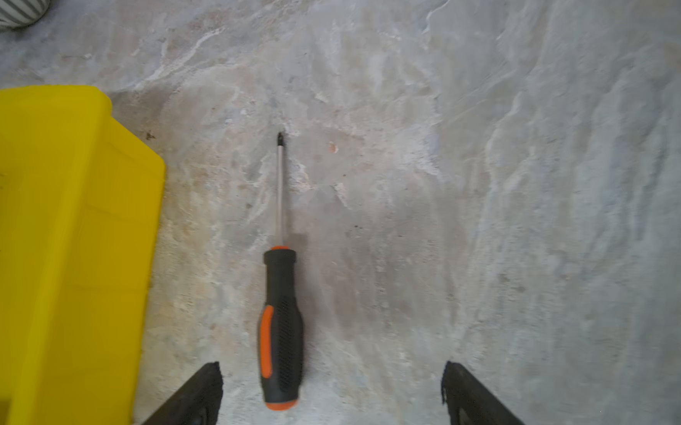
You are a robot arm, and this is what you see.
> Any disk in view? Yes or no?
No
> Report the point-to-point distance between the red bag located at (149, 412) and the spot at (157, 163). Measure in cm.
I don't see any red bag in this image.
